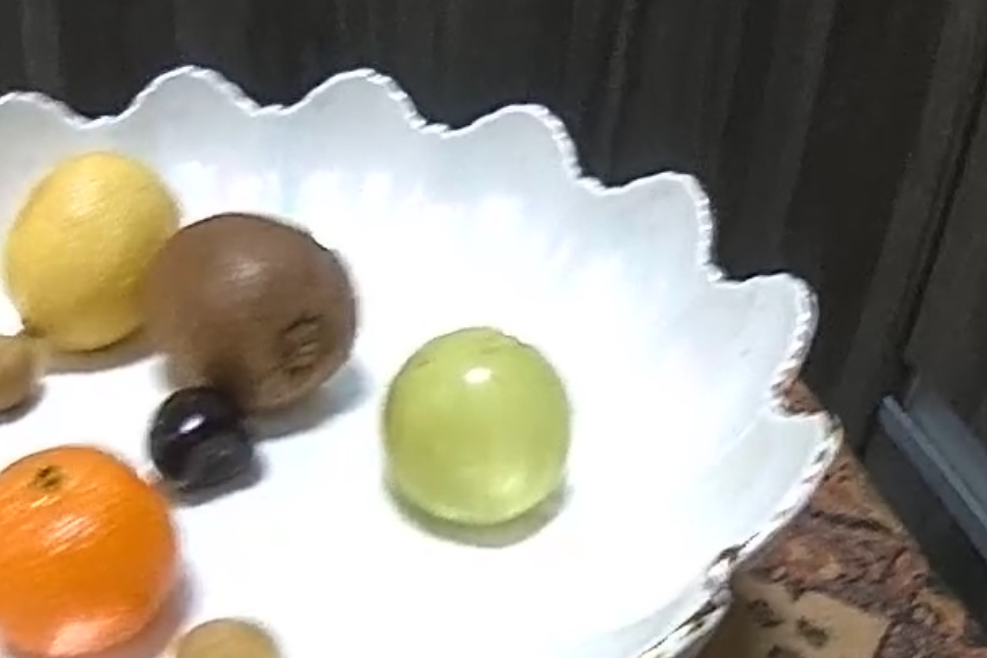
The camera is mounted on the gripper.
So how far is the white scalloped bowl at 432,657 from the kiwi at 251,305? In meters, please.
About 0.100 m
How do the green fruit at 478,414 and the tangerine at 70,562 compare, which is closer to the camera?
The tangerine
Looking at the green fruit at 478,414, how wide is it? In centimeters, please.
About 4.4 cm
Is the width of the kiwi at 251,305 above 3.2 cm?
Yes
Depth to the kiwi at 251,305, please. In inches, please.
About 10.0 in
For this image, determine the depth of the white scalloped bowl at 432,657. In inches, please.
About 8.6 in
